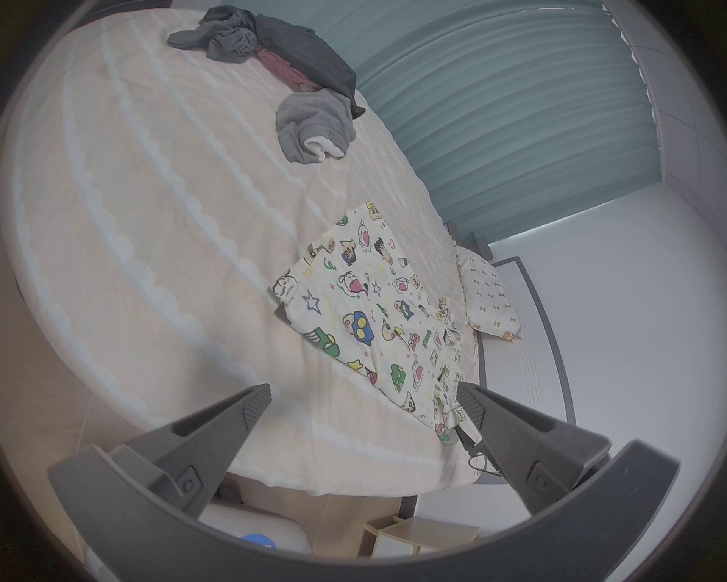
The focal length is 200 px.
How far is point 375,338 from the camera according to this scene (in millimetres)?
287

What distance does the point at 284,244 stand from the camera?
0.710 ft

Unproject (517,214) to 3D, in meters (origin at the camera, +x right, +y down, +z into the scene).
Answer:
(1.370, -0.675, 1.372)

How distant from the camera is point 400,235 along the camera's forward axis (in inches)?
20.12

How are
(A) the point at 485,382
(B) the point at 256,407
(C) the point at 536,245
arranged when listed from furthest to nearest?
(C) the point at 536,245 → (A) the point at 485,382 → (B) the point at 256,407

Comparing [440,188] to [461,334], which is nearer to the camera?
[461,334]

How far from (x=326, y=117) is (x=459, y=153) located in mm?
1408

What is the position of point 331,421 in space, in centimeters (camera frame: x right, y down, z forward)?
(-3.4, 14.6, 19.5)

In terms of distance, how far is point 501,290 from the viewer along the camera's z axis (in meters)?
1.121

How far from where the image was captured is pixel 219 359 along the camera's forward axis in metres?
0.134

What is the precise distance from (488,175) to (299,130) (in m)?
1.597

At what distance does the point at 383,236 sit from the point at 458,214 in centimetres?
151.0

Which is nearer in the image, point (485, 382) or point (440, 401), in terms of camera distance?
point (440, 401)

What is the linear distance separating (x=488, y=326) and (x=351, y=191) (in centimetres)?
97.4

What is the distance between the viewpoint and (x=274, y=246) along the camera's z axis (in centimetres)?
20.6

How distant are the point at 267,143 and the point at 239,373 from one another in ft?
1.033

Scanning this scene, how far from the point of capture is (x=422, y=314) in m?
0.457

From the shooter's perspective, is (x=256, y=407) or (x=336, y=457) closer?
(x=256, y=407)

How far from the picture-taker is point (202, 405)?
0.367 feet

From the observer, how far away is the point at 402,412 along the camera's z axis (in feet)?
0.994

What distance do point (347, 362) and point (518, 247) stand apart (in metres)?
1.803

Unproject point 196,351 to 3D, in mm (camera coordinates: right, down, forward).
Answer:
(-129, 47, 122)

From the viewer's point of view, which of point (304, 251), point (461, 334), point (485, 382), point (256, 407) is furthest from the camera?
point (485, 382)
